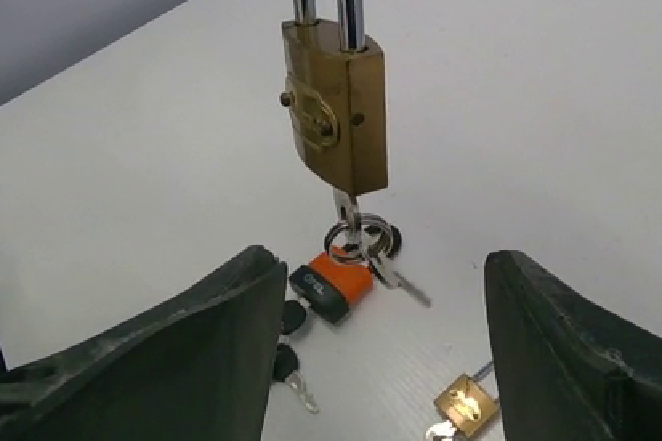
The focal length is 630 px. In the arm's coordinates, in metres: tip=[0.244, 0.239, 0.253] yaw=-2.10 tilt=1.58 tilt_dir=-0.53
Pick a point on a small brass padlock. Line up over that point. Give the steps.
Small brass padlock: pixel (465, 406)
Spot straight below the gripper: (382, 261)
Error right in the picture ≈ -0.002 m
Error up in the picture ≈ 0.055 m, after correcting for the viewing angle (in raw pixels, the point is below the landing spot)
Picture right, in the arm's axes = (cos(yaw), sin(yaw)) = (cos(-2.10), sin(-2.10)) = (-0.505, -0.863)
Picture up, in the arm's axes = (-sin(yaw), cos(yaw)) = (0.863, -0.505)
Move = error right × picture right + error up × picture up = -0.002 × (-0.505, -0.863) + 0.055 × (0.863, -0.505) = (0.048, -0.026) m
Goal = tip + move = (0.244, 0.239) + (0.048, -0.026) = (0.292, 0.213) m
Length of the move = √(0.048² + (-0.026)²) = 0.055 m
Lined up before the move (within 0.02 m)? 0.055 ≥ 0.02, so no
